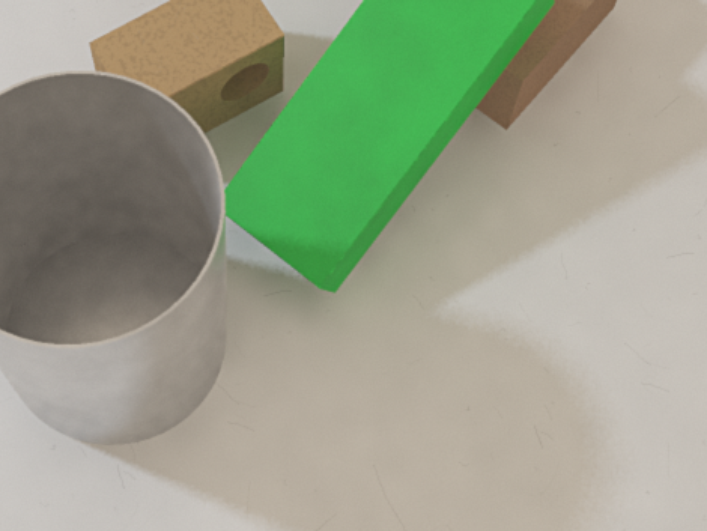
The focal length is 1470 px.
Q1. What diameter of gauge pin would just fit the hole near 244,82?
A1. 0.022 m

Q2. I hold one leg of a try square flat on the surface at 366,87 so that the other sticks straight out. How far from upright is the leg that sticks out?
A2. 22 deg

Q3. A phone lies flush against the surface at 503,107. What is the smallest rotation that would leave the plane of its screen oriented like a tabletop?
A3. 90 deg

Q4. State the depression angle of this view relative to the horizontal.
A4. 68 deg

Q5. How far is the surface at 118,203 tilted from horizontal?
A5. 88 deg

